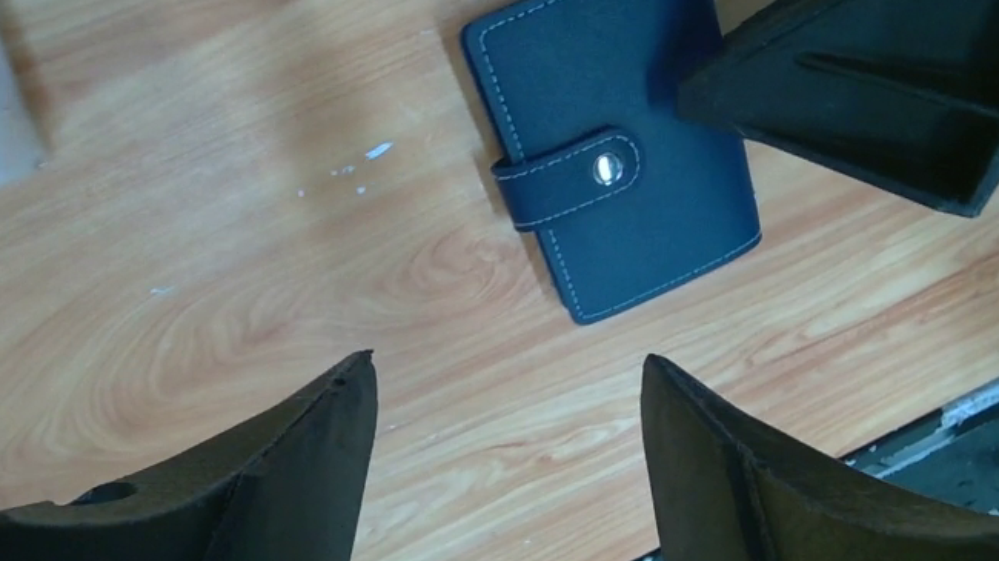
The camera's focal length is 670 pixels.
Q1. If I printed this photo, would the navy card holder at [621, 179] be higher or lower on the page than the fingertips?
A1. higher

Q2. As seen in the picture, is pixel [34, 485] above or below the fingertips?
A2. below

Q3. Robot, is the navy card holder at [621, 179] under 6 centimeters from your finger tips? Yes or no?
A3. no

